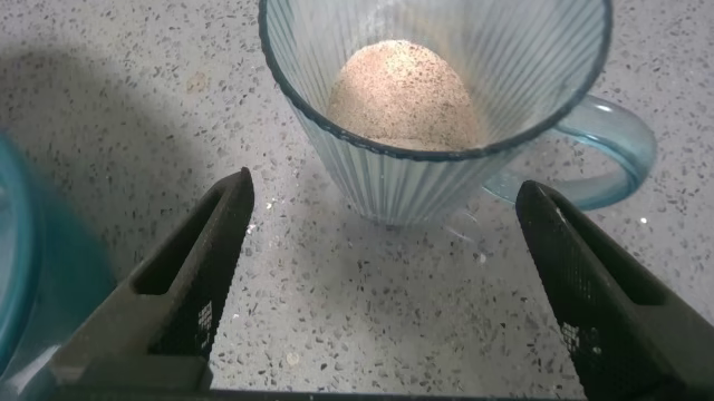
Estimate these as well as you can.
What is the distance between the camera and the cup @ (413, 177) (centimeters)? 8.9
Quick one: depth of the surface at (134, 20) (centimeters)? 22.4
